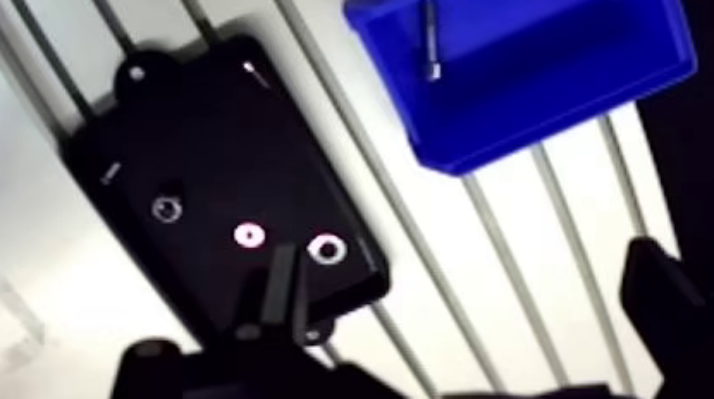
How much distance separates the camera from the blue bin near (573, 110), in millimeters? About 342 mm.
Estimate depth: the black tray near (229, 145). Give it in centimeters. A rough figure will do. About 41 cm.
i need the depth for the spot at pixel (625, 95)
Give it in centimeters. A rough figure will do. About 33 cm.
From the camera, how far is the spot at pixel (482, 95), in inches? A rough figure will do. About 16 in.
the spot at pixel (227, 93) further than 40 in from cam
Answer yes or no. No.
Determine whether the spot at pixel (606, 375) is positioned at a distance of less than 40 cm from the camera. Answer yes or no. No.
